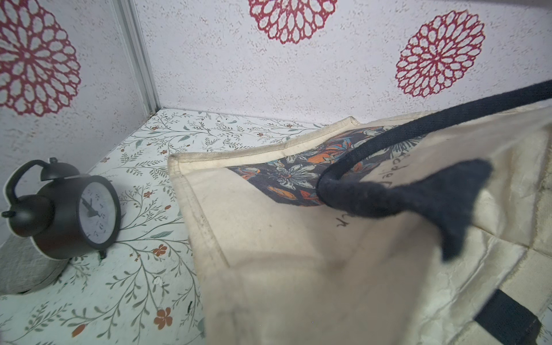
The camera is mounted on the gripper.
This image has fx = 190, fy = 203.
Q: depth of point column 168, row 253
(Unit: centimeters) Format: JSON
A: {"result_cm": 24.8}
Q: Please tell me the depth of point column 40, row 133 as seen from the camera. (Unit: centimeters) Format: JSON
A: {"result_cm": 32.5}
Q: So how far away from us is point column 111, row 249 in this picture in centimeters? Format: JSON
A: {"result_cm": 24.8}
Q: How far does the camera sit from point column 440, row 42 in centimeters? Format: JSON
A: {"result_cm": 43.5}
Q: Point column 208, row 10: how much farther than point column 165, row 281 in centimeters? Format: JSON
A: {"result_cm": 21.4}
